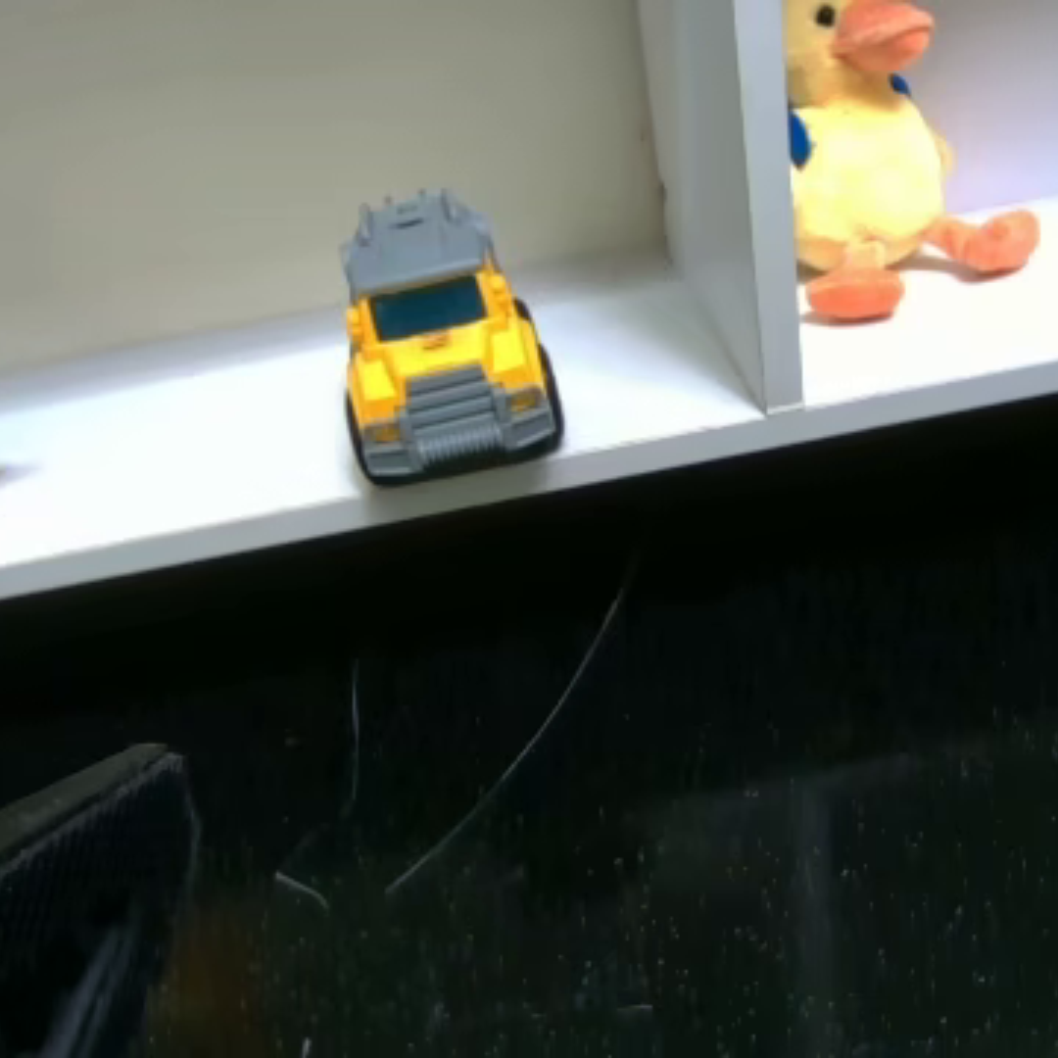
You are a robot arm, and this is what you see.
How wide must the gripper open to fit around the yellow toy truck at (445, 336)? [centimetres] 5 cm
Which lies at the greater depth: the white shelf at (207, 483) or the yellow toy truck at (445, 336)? the white shelf
